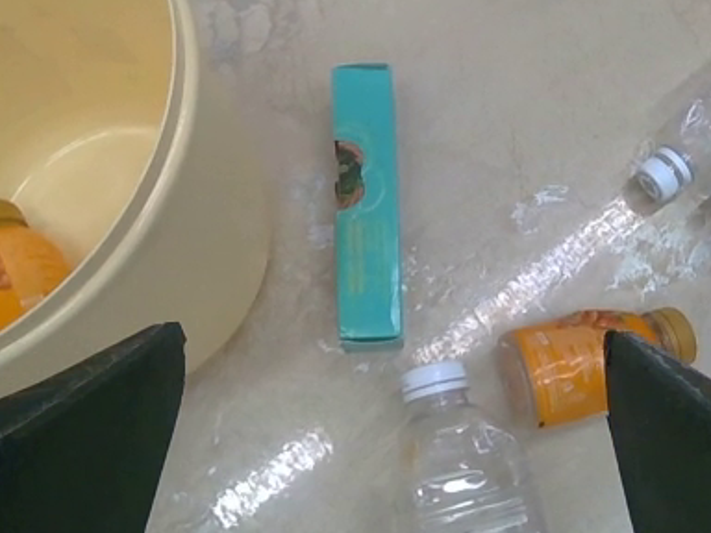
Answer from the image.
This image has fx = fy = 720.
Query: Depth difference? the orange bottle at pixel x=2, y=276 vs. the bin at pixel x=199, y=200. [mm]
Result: ~125 millimeters
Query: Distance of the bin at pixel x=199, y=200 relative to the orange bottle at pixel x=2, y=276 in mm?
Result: ~189 millimeters
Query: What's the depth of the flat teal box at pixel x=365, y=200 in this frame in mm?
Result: ~462 millimeters
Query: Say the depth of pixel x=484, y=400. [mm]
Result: ~473 millimeters
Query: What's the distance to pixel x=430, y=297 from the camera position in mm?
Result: ~493 millimeters
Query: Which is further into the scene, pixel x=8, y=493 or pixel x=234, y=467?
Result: Pixel x=234, y=467
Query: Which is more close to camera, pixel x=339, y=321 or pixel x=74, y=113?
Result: Pixel x=339, y=321
